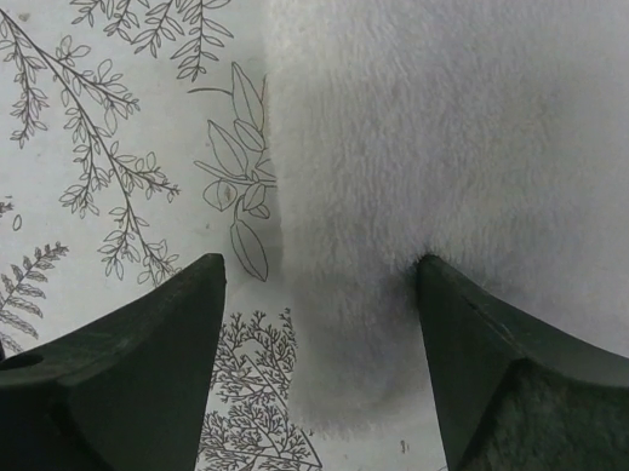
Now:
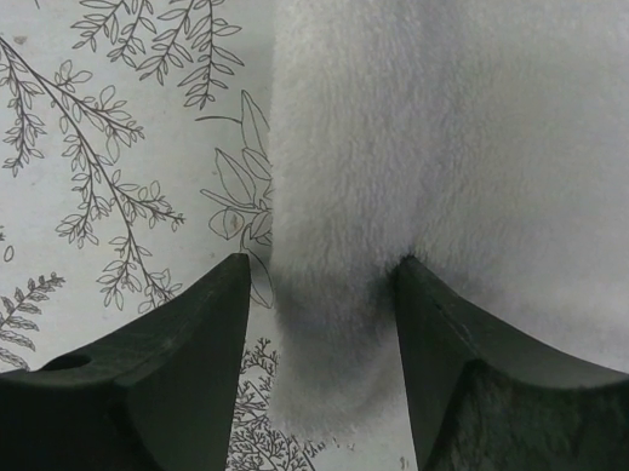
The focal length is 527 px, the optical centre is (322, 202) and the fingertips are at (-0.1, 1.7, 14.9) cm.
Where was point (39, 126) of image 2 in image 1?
[42, 99]
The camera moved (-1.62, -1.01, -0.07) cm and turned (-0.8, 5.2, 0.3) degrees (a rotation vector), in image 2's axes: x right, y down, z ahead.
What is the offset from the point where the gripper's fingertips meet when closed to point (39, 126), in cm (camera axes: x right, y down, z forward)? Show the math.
In image 1: (42, 99)
Lens distortion: small
With the camera's turn undone = (42, 99) rotated by (0.8, -5.2, -0.3) degrees = (-24, 87)
Parallax in x = -24 - 39 = -63 px
Pixels from centre = -24 - 322 = -346 px
Depth = (focal length * move right - pixels from centre * move ahead) / parallax = (527 * (-1.62) - (-346) * (-0.07)) / (-63) = (-853.74 - 24.22) / (-63) = -877.96 / (-63) = 13.9 cm
Right of the camera = (x - centre x) * depth / focal length = (39 - 322) * 13.9 / 527 = -7.5 cm
Down from the camera = (y - centre y) * depth / focal length = (126 - 202) * 13.9 / 527 = -2.0 cm
Offset = (right, down, depth) - fingertips = (-7.5, -2.0, 13.9) - (-0.1, 1.7, 14.9) = (-7.4, -3.7, -1.0) cm
Between the fingers? no
